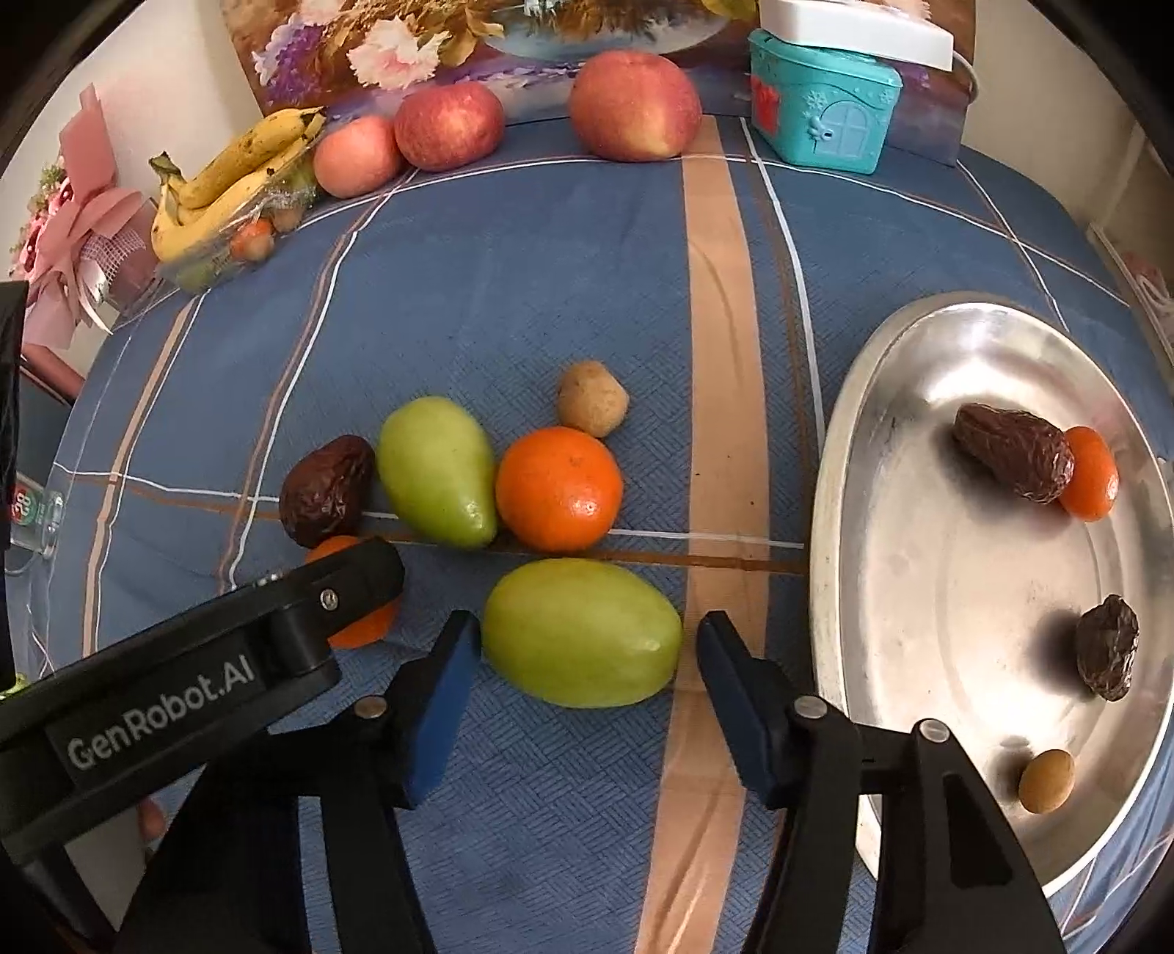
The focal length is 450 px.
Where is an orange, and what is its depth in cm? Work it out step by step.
Pixel: (560, 485)
Edges: (497, 474), (619, 505)
Size in pixels = sqrt((619 - 497)^2 + (505 - 474)^2) = 126 px
Actual size ≈ 3.5 cm
Depth = focal length * actual size / size in pixels = 450 * 3.5 / 126 = 12.5 cm
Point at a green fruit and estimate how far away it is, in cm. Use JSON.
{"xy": [580, 634], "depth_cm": 10.0}
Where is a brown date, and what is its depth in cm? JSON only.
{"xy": [323, 492], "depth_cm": 13.4}
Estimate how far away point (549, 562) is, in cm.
11.3
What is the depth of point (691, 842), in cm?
10.4
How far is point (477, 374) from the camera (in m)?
0.165
